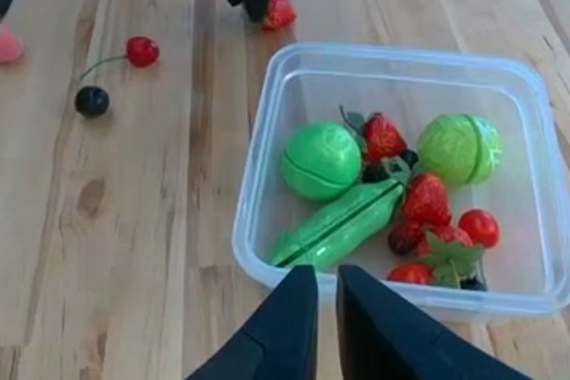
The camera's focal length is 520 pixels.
**Question:** Seen from the reverse side of a transparent slide of this photo, which side of the tupperware is the dark berry at pixel <91, 98> on: left or right?
**Answer:** Right.

**Question:** Using only one horizontal arrow key, which one, left or right, walks a crosshair from the dark berry at pixel <91, 98> onto the tupperware?
**Answer:** Right.

**Question:** Nudge the red berry at pixel <141, 47> a little rightward in the picture: are the strawberry at pixel <425, 205> and the red berry at pixel <141, 47> then further apart or closer together?
**Answer:** Closer together.

